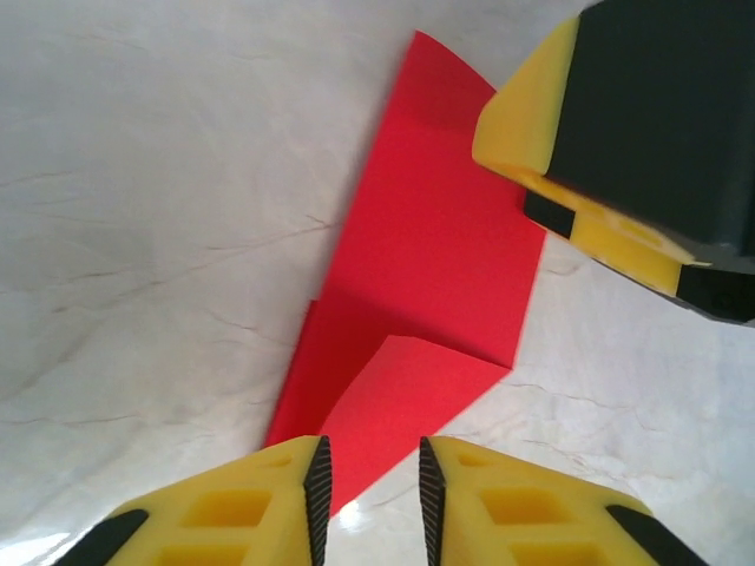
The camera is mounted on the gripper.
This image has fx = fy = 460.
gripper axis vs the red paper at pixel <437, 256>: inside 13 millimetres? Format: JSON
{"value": false}
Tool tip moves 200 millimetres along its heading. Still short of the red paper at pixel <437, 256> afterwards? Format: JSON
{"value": false}
